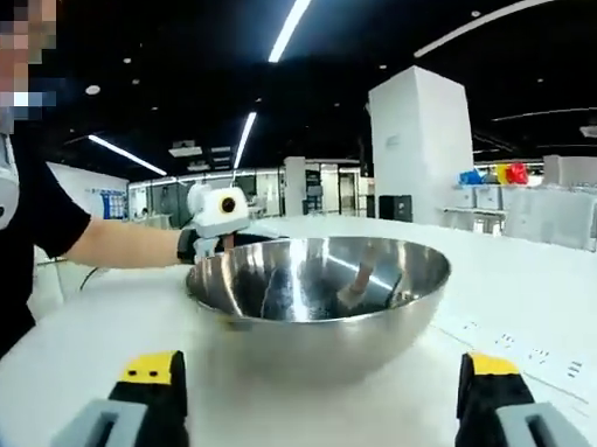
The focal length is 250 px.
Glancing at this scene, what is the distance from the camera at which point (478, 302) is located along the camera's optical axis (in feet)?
0.80

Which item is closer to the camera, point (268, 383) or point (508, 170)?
point (268, 383)

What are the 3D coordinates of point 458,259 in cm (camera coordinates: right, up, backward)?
(34.2, -7.4, -44.4)

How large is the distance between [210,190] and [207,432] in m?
0.29

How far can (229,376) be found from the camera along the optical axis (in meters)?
0.17

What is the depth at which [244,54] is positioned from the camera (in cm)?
253.9

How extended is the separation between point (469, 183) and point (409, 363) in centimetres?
254.6

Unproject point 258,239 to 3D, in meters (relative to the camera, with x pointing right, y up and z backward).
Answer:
(-0.058, -0.023, -0.355)

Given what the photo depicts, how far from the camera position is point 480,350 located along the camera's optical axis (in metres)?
0.15

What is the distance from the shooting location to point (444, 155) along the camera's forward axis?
253.6 centimetres

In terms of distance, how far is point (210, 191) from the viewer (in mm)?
324

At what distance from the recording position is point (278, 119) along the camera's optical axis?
475.3 cm

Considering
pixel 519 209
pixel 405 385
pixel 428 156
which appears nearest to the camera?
pixel 405 385

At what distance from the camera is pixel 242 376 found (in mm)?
173

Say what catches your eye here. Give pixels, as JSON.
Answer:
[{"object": "black sleeve", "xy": [56, 217]}]

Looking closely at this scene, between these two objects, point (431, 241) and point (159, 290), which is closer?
point (159, 290)

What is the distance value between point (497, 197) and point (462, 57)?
194.0cm

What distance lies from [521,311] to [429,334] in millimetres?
140
